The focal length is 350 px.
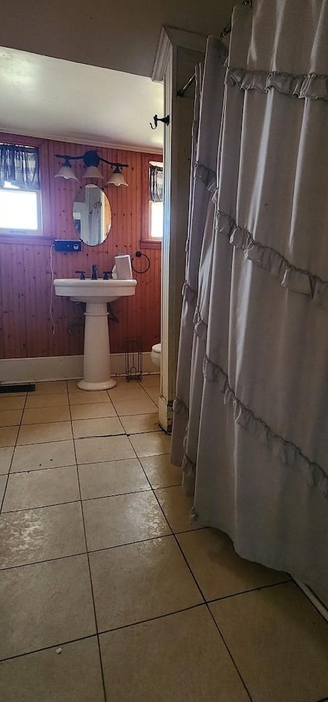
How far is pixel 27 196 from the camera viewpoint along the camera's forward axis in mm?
2948

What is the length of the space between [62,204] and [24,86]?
0.95 m

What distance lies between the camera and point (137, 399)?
2.79 m

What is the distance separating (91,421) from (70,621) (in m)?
1.36

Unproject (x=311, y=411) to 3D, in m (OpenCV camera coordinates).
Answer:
(0.40, 0.16, 0.94)

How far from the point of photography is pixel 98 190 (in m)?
3.04

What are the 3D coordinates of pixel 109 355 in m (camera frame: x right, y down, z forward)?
(-0.47, 0.02, 3.09)

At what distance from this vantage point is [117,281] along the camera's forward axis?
2779 mm

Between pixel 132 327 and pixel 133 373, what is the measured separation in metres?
0.45

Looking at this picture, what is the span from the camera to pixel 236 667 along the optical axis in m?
0.94

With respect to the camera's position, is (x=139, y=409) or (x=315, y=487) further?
(x=139, y=409)

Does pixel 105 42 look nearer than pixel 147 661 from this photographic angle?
No

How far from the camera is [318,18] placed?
2.49 ft

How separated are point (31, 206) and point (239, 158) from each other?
2426 mm

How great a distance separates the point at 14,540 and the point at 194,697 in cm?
79

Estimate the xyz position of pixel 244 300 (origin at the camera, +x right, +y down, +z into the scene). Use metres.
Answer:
(0.24, -0.16, 1.04)

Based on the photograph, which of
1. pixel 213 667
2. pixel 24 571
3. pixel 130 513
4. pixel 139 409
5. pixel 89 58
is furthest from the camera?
pixel 139 409

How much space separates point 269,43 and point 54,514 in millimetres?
1811

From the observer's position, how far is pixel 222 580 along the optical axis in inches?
46.6

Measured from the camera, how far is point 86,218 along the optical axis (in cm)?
307

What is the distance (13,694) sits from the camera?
91 centimetres

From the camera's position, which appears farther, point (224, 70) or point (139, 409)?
point (139, 409)

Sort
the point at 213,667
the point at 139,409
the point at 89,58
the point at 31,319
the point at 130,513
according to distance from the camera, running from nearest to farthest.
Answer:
the point at 213,667, the point at 130,513, the point at 89,58, the point at 139,409, the point at 31,319
